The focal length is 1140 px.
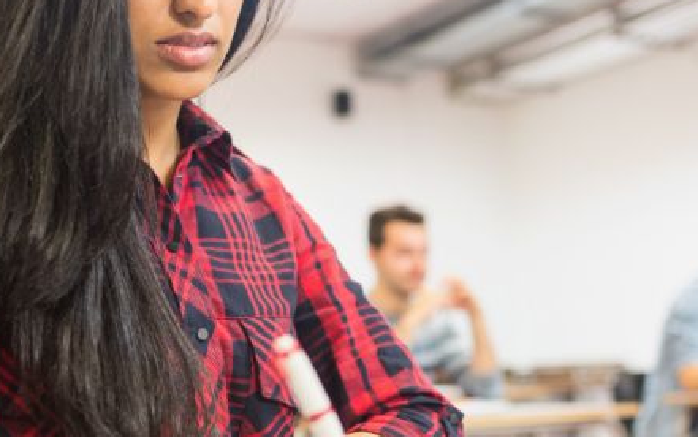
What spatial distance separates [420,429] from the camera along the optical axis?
3.51 feet

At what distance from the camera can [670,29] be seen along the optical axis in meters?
7.73

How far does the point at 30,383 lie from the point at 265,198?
389 millimetres

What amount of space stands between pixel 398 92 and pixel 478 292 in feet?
5.69

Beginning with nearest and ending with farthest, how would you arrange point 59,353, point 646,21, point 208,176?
point 59,353
point 208,176
point 646,21

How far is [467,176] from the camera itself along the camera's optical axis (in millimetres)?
9371

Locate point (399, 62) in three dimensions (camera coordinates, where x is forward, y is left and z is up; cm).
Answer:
(827, -37, 113)

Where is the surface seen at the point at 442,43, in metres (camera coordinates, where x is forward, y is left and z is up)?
(7.78, -0.64, 1.19)

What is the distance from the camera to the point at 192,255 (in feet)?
3.48

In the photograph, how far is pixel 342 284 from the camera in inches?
47.2

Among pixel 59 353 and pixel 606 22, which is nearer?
pixel 59 353

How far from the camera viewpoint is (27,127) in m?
0.94

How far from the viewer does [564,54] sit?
8.19 metres

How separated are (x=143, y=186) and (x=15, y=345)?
21 cm

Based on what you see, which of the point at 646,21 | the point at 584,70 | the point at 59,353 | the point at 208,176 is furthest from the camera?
the point at 584,70

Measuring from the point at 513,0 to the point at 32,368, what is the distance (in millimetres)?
6273

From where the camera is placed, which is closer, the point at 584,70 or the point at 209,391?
the point at 209,391

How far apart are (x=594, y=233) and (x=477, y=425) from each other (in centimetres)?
574

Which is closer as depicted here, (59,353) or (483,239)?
(59,353)

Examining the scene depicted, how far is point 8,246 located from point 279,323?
318 mm

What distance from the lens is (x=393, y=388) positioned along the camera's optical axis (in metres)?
1.12

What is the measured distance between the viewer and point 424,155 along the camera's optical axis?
912cm

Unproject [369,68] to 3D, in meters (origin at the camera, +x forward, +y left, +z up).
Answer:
(8.57, -0.15, 1.12)
